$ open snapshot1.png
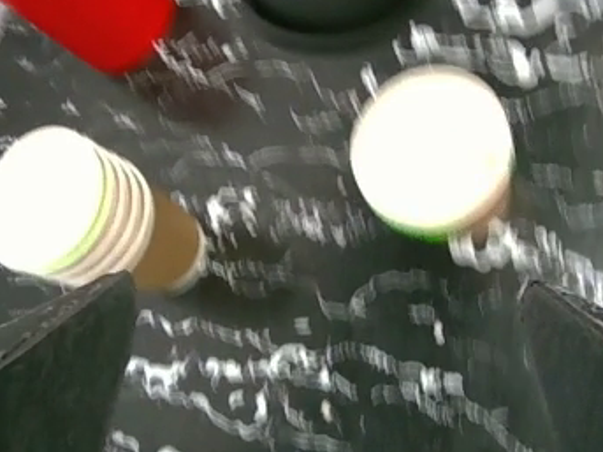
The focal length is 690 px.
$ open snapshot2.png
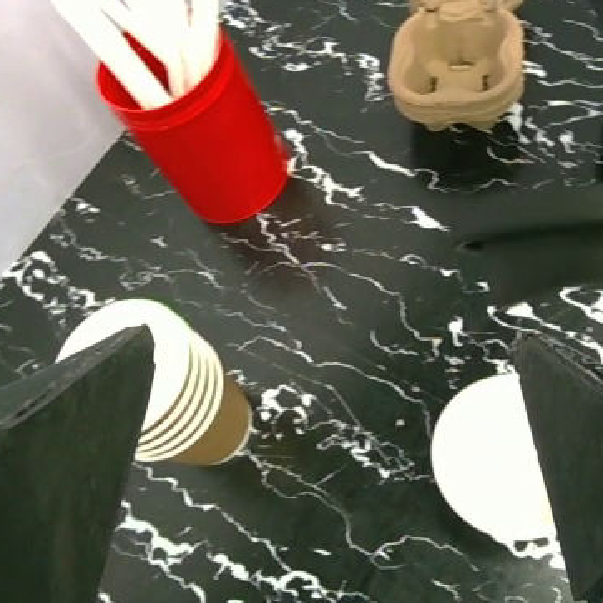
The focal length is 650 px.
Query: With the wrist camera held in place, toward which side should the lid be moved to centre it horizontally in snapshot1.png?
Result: right
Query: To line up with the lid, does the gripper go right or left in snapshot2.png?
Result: right
